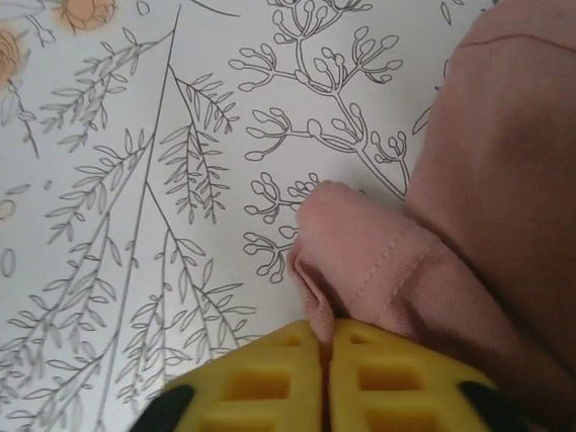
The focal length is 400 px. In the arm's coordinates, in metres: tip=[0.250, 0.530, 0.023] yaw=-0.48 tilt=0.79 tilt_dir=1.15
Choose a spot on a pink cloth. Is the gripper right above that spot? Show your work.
Pink cloth: pixel (506, 267)
Spot straight below the gripper: (325, 339)
Offset right in the picture ≈ 0.042 m
Offset up in the picture ≈ 0.014 m
Picture right, in the arm's axes = (cos(yaw), sin(yaw)) = (cos(-0.48), sin(-0.48)) = (0.887, -0.462)
Picture up, in the arm's axes = (-sin(yaw), cos(yaw)) = (0.462, 0.887)
Move = offset right × picture right + offset up × picture up = 0.042 × (0.887, -0.462) + 0.014 × (0.462, 0.887) = (0.044, -0.007) m
Target = tip + move = (0.250, 0.530) + (0.044, -0.007) = (0.294, 0.523) m
Length of the move = √(0.044² + (-0.007)²) = 0.045 m
Lined up (within 0.02 m)? 0.045 ≥ 0.02, so no
